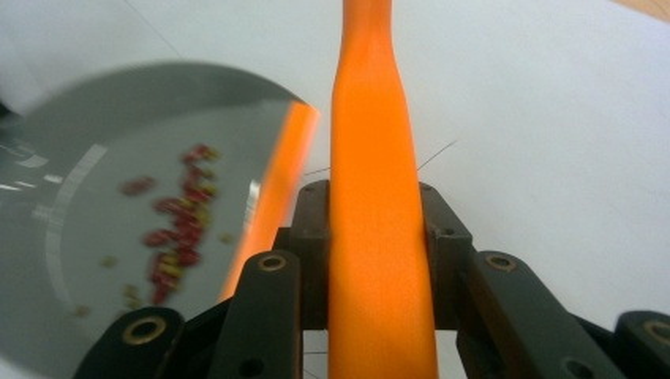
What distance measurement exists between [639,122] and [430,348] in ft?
0.777

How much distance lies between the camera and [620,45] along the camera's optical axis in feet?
0.831

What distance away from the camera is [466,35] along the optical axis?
0.265m

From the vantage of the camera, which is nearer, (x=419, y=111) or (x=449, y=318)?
(x=449, y=318)

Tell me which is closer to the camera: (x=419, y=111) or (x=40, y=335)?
(x=40, y=335)

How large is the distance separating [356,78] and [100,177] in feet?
0.594

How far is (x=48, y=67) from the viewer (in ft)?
0.859

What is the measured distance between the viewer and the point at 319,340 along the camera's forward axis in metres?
0.155

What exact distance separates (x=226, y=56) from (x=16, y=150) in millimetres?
144

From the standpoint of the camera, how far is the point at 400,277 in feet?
0.249

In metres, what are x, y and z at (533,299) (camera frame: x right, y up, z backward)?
(0.035, -0.019, -0.060)

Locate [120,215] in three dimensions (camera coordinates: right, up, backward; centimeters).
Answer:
(-12.1, -1.5, -19.3)

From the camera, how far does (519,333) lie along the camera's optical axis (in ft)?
0.169

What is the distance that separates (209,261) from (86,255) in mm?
67

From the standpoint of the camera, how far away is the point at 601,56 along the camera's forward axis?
24.8 cm

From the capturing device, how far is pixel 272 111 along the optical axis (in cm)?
23.0

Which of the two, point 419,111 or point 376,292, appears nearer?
point 376,292

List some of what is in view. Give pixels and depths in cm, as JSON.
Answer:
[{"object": "brush handle", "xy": [372, 198], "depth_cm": 8.6}, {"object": "dustpan", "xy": [95, 158], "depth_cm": 21.5}]
